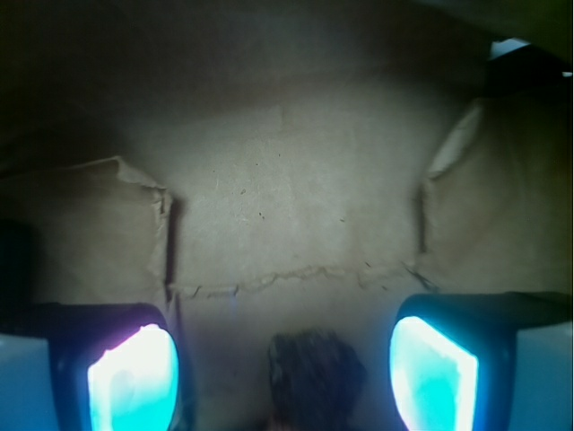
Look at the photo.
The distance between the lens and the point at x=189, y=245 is 5 in.
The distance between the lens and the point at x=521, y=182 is 5 in.
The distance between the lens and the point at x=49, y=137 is 5 in.
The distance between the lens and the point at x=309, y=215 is 5 in.
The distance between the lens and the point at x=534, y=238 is 5 in.
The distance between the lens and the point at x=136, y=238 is 5 in.
